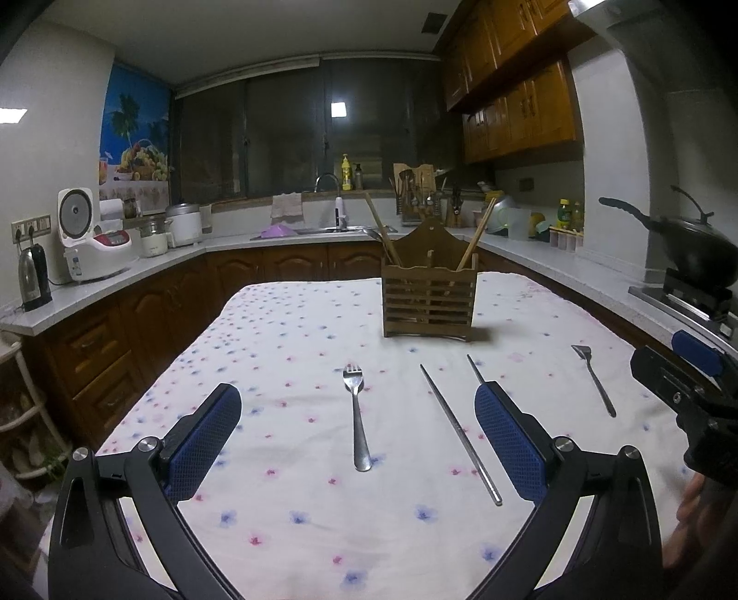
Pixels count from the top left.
**Question:** Would the spot at (360,376) be farther from the viewpoint than the flowered tablecloth at (286,333)?
**Answer:** No.

**Question:** depth check: the steel fork at (358,416) beyond the wooden utensil holder at (428,300)?
**Answer:** No.

**Question:** What's the range from the camera to the spot at (123,317)? Reply in plain English.
**Answer:** The distance between the lens and the spot at (123,317) is 31.6 inches.

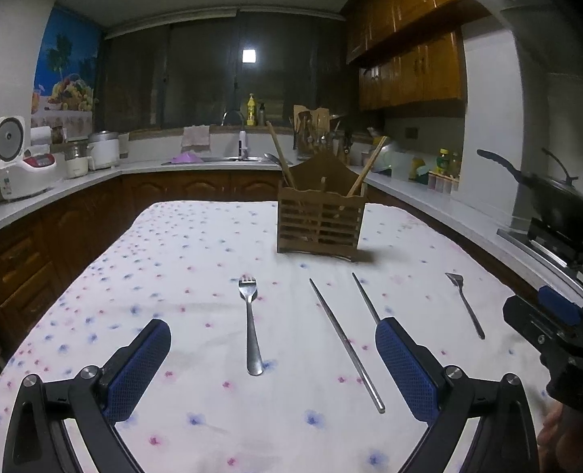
**Question:** Would the table at (185,233) be farther from the viewpoint than the steel fork at (251,322)?
**Answer:** Yes.

**Question:** depth check: the wooden slatted utensil holder at (320,226) beyond the spot at (405,422)?
**Answer:** Yes.

**Question:** What's the range from the camera to the spot at (68,322)? Reply in plain English.
**Answer:** The distance between the lens and the spot at (68,322) is 7.7 inches.

